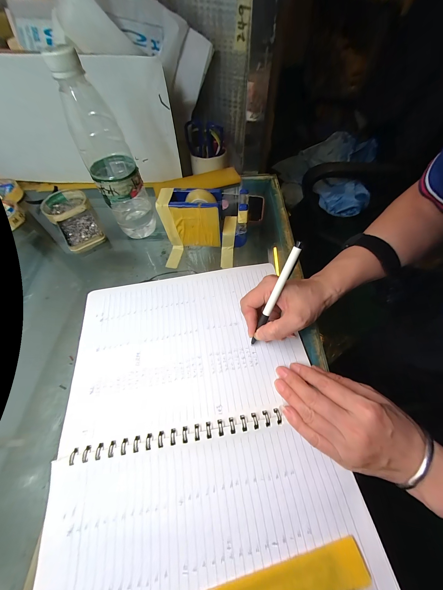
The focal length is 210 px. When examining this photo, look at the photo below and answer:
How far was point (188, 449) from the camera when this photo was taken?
21.5 centimetres

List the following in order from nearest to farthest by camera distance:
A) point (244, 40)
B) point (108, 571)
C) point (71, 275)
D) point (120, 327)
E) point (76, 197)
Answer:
1. point (108, 571)
2. point (120, 327)
3. point (244, 40)
4. point (76, 197)
5. point (71, 275)

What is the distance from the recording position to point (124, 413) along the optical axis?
0.787ft

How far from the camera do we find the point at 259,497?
20.0cm

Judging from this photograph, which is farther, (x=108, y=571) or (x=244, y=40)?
(x=244, y=40)

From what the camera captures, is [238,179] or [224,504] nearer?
[224,504]

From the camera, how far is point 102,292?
1.072ft

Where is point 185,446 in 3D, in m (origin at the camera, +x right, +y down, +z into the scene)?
(-0.036, 0.154, 0.217)

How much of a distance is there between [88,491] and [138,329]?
0.543 feet

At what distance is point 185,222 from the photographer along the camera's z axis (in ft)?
1.08

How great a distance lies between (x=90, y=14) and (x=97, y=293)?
381 mm

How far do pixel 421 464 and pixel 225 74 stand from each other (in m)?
0.64

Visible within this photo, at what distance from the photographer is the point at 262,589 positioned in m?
0.17

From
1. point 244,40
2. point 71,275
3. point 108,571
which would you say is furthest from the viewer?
point 71,275

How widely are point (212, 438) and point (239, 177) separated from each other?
0.49 m

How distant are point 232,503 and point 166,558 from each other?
67 mm

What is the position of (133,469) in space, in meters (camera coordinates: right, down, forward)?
(-0.086, 0.170, 0.208)

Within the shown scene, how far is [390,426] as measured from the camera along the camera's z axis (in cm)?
18.9

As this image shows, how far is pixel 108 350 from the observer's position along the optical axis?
280 millimetres

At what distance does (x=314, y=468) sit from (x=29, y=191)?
0.72 m

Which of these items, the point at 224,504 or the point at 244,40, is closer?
the point at 224,504

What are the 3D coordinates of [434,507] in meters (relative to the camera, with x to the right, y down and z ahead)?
(0.183, 0.182, 0.183)

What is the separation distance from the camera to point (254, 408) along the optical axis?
23.8 cm
